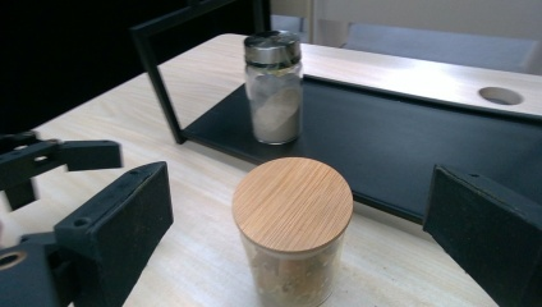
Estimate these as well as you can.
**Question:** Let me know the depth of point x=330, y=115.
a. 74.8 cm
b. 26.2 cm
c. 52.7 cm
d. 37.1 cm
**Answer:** d

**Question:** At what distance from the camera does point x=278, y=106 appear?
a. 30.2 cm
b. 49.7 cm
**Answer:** a

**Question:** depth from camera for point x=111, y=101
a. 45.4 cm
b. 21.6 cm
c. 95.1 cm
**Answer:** a

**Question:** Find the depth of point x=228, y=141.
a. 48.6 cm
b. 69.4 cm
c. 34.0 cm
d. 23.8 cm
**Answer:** c

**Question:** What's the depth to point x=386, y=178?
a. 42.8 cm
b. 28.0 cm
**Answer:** b

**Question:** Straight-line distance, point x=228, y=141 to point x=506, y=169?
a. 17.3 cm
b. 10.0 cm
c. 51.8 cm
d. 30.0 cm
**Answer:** d

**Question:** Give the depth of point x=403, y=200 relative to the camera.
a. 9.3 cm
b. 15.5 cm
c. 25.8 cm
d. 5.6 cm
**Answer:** c

